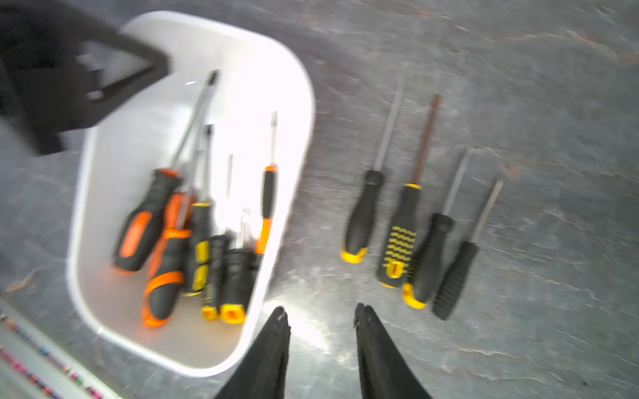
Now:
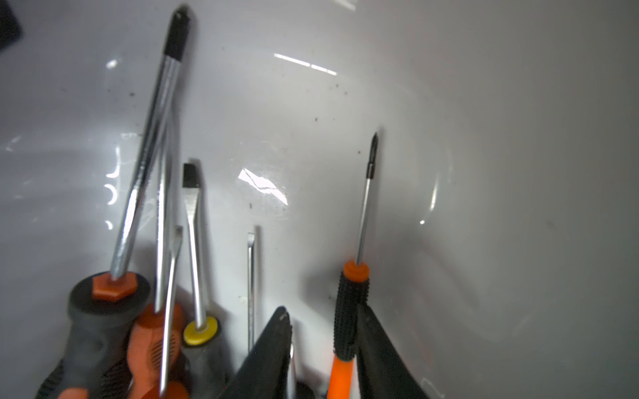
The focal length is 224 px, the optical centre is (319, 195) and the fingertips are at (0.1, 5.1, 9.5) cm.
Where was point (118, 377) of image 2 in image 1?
[161, 216]
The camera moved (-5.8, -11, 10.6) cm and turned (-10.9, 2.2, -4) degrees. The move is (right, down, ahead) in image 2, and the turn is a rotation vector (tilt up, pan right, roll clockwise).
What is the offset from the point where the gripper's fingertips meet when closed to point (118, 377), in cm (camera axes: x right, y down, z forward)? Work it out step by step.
Match in image 1: (161, 216)
Lens distortion: small
Corrected for the turn = (161, 216) rotated by (10.9, -2.2, 4) degrees = (147, 161)
Parallax in y = 161 - 377 = -216 px
Pixels from centre = 161 - 195 = -34 px
Depth = (focal length × move down - pixels from centre × move ahead) / parallax = (224 × (-11) - (-34) × 10.6) / (-216) = (-2464 - (-360.4)) / (-216) = -2103.6 / (-216) = 9.7 cm
Right of the camera ≈ -8.8 cm
Down from the camera ≈ 7.4 cm
Offset = (right, down, depth) - fingertips = (-8.8, 7.4, 9.7) - (0.1, 5.1, 9.5) = (-8.9, 2.3, 0.2) cm
If I closed now, would that point be between the fingertips? no
